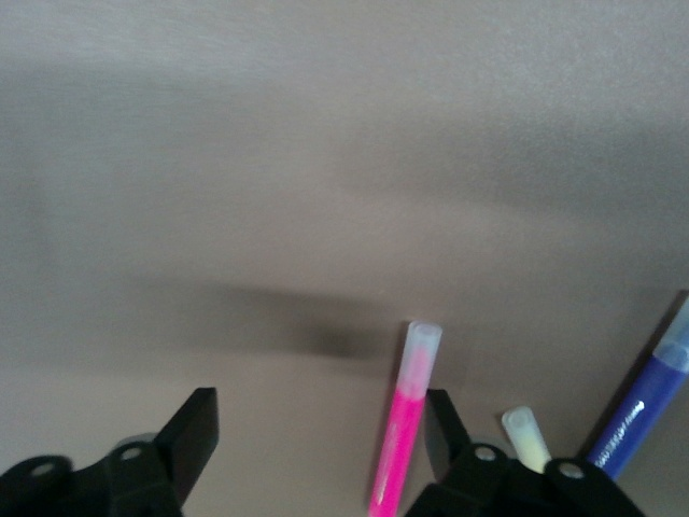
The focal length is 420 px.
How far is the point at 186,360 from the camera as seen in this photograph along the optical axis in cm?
20.6

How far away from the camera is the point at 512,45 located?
14.9cm

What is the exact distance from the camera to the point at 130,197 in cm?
17.8

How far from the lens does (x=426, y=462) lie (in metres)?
0.224

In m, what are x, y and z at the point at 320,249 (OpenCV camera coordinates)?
(-0.012, -0.006, 0.182)

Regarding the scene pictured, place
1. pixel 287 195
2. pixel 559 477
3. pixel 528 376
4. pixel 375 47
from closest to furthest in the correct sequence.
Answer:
pixel 559 477 < pixel 375 47 < pixel 287 195 < pixel 528 376

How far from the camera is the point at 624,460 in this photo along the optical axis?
0.202m

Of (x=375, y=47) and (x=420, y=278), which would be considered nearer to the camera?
(x=375, y=47)

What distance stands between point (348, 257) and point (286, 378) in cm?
7.2

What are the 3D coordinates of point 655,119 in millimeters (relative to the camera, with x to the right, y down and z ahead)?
(116, -54, 156)

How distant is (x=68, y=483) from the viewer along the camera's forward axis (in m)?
0.103

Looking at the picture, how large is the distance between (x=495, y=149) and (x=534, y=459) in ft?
0.514

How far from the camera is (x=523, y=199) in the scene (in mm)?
170

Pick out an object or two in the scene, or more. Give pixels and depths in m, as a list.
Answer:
- pink marker (404, 433): 0.209 m

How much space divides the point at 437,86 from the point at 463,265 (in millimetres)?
74

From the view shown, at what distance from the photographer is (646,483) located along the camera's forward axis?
8.64 inches
